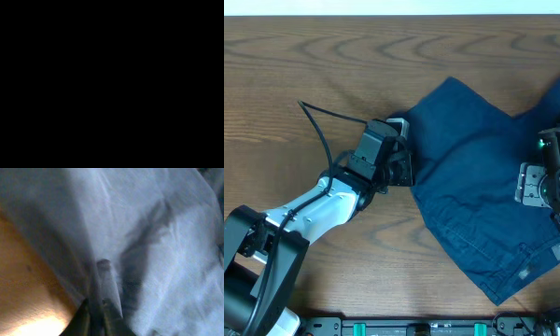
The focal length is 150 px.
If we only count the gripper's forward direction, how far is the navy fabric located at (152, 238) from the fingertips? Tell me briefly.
That'd be 10.5 centimetres.
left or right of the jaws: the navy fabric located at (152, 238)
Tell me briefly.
I'm going with right.
